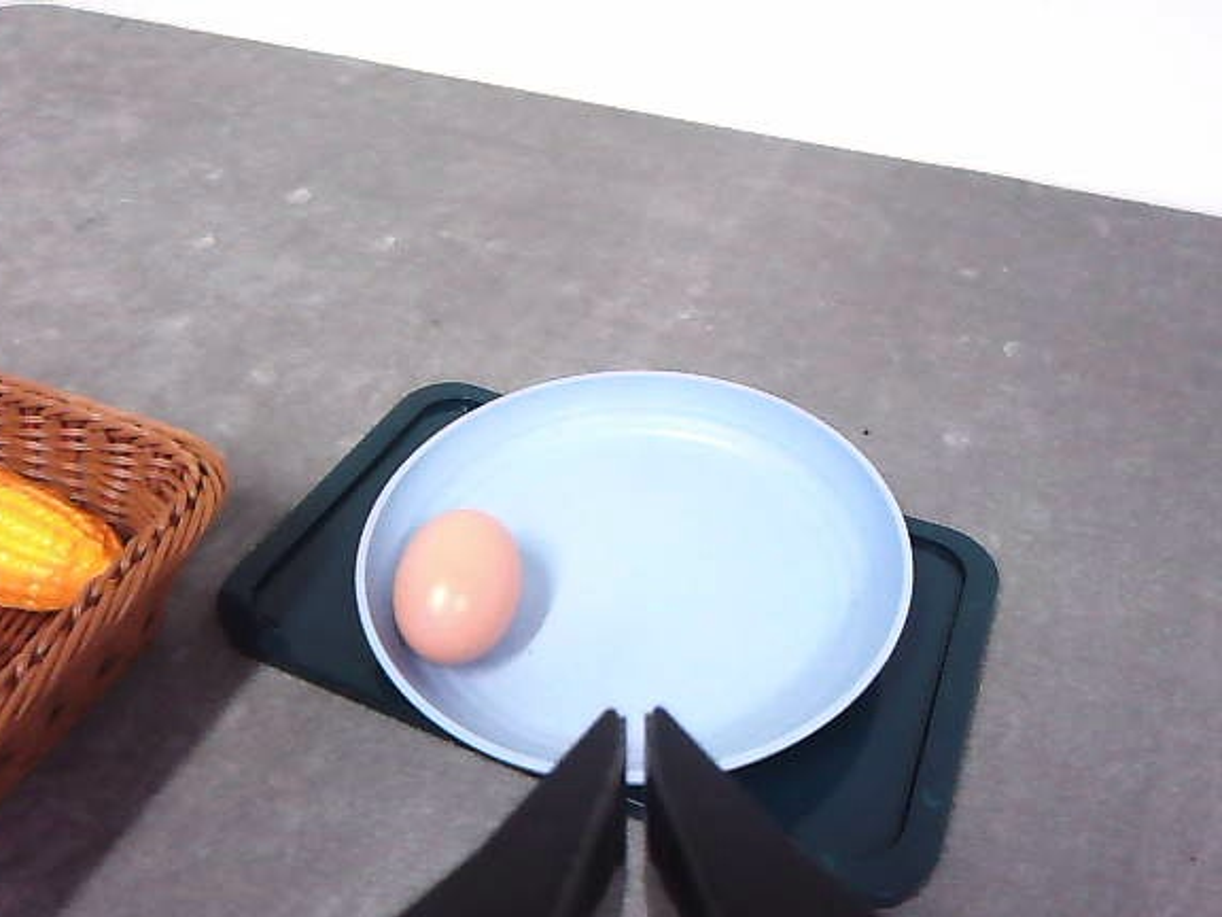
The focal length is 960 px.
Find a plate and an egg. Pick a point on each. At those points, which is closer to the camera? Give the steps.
Plate: at (720, 572), depth ≈ 36.9 cm
Egg: at (459, 572), depth ≈ 32.2 cm
Compare the depths: 32.2 < 36.9
Closer to the camera: egg
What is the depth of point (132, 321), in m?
0.494
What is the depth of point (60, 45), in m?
0.760
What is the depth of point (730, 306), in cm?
51.9
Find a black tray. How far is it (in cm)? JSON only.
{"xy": [860, 790], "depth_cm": 31.2}
